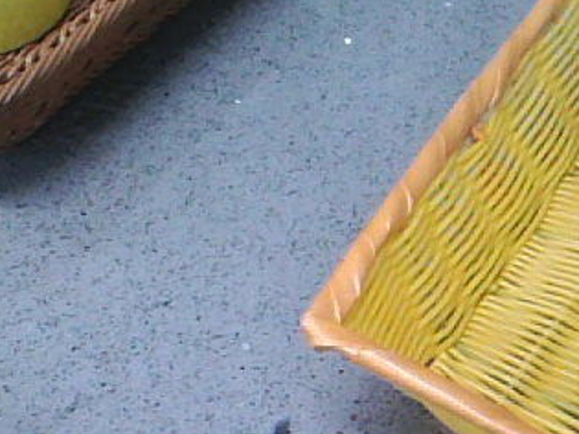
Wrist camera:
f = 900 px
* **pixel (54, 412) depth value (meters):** 0.372
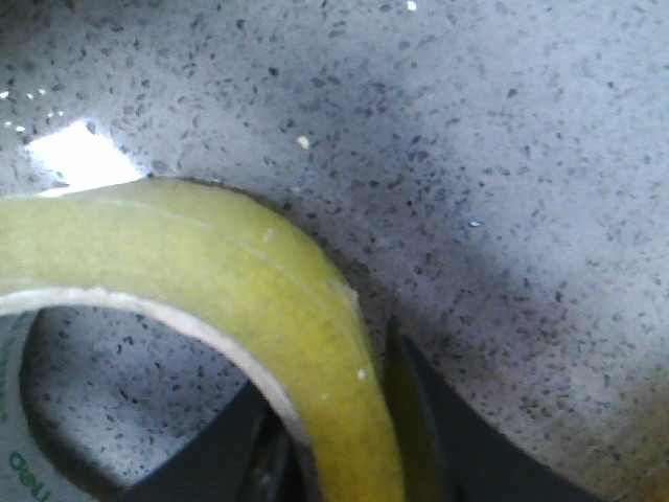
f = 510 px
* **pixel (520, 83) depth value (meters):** 0.146
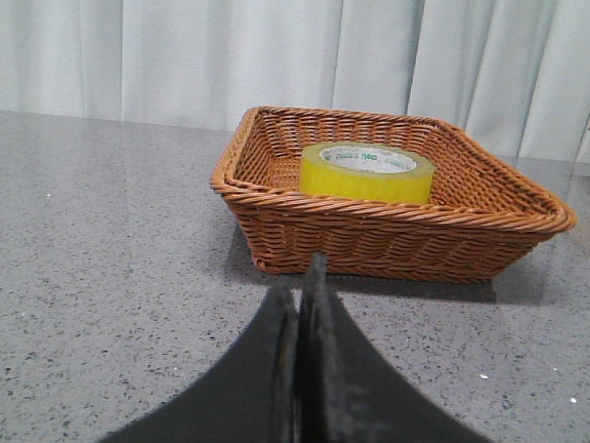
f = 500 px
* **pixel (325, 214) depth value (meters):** 0.306
